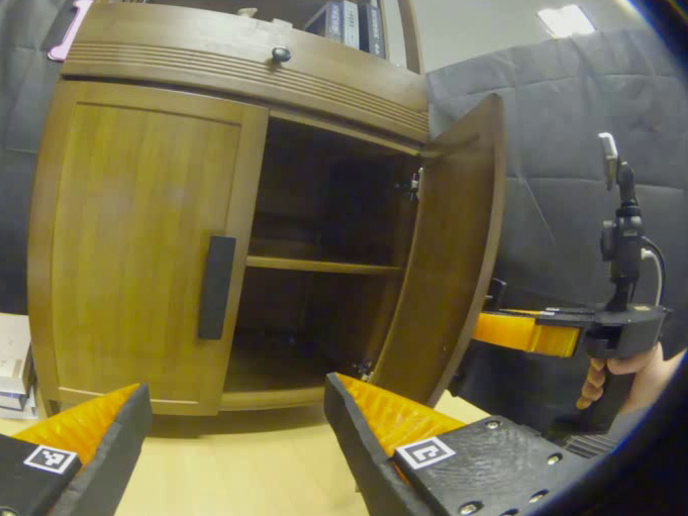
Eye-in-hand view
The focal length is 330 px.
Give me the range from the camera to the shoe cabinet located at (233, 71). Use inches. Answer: 13.6 in
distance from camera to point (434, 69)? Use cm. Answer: 123.9 cm
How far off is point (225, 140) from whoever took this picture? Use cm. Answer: 36.5 cm
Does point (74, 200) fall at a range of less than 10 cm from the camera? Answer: no
